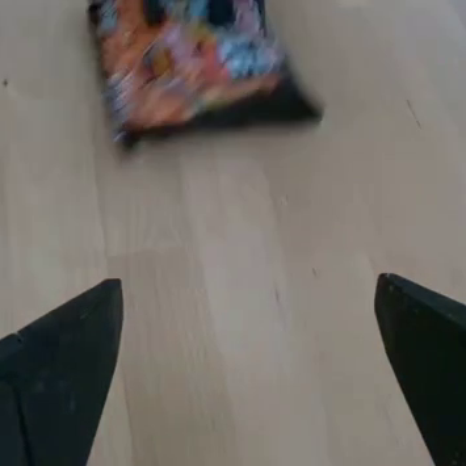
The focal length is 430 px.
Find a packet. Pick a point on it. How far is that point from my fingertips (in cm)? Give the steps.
Where the fingertips would meet: at (245, 304), depth ≈ 10.9 cm
Packet: at (187, 54), depth ≈ 24.8 cm
Forward = object depth - fingertip depth = 24.8 - 10.9 = 13.9 cm
Right of the fingertips ≈ -2.1 cm
Down from the fingertips ≈ -12.1 cm
Distance = sqrt(forward^2 + right^2 + down^2) = sqrt(13.9^2 + (-2.1)^2 + (-12.1)^2) = 18.5 cm
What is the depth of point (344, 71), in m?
0.280
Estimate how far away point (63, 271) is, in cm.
20.7
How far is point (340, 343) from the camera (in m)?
0.213
